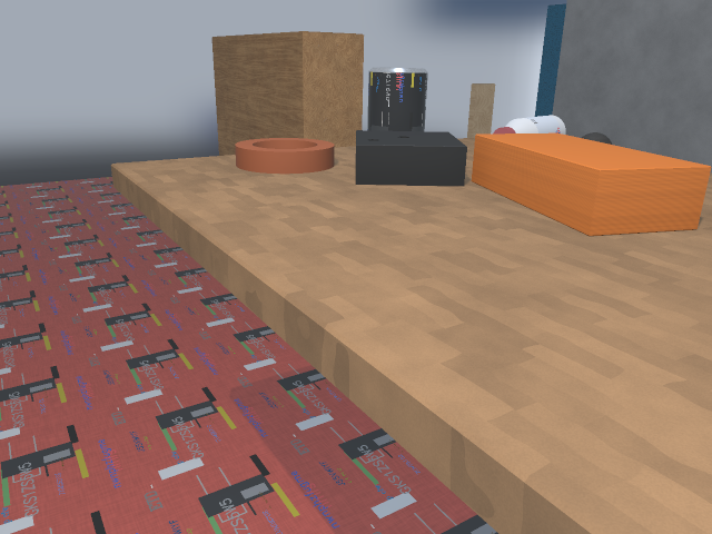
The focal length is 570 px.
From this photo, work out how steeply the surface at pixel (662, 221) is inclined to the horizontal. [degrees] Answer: 90
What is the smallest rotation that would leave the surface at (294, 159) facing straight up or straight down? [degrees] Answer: 90
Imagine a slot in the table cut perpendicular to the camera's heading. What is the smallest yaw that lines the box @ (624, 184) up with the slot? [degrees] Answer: 76
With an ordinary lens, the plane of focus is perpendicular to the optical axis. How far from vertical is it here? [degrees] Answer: 20
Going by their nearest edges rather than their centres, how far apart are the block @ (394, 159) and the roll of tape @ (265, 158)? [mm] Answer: 25
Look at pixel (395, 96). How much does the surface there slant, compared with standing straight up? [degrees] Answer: 0
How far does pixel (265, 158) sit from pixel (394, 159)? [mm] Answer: 147
